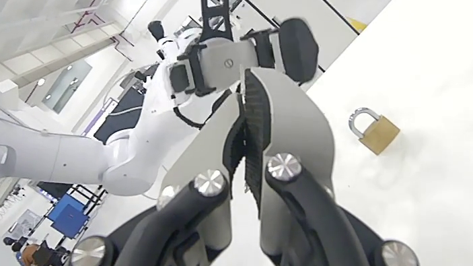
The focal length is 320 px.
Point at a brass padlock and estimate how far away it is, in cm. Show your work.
Position in the image: (374, 130)
Edges: (360, 141), (382, 116)
Apparent size = sqrt((382 - 360)^2 + (141 - 116)^2) = 33 px
Real size: about 4.2 cm
Depth = focal length * real size / apparent size = 320 * 4.2 / 33 = 40.7 cm
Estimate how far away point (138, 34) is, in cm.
578.6
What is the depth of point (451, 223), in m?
0.272
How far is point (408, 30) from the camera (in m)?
0.547
